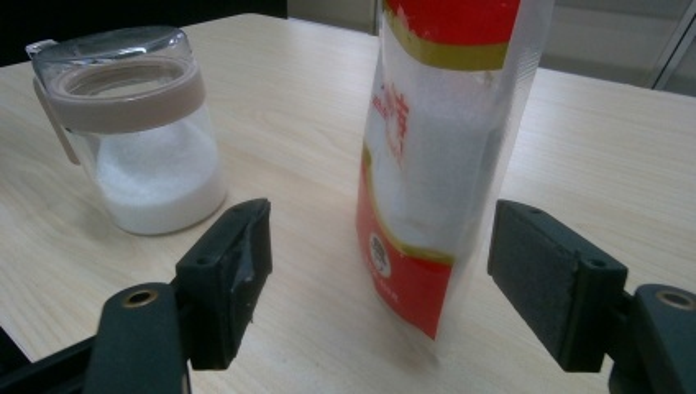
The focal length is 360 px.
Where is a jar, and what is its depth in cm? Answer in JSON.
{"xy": [140, 130], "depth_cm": 18.5}
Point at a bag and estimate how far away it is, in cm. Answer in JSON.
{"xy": [435, 164], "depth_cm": 11.0}
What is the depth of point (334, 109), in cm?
38.4
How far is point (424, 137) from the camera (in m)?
0.109
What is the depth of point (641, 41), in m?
0.997
